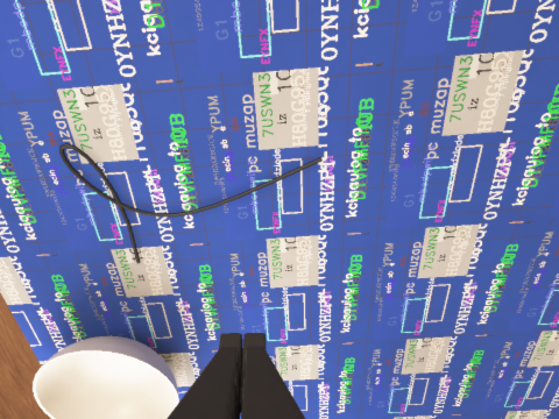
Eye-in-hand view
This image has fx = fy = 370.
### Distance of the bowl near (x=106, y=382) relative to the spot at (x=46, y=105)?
34.7 centimeters

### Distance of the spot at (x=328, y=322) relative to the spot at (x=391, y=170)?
19.5 centimeters

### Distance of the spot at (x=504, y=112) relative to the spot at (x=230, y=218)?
25.5 centimeters

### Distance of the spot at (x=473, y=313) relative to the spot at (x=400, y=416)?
20.1 centimeters

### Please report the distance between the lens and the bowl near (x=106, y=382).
45.3 centimeters

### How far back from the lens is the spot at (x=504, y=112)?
31.7 centimeters

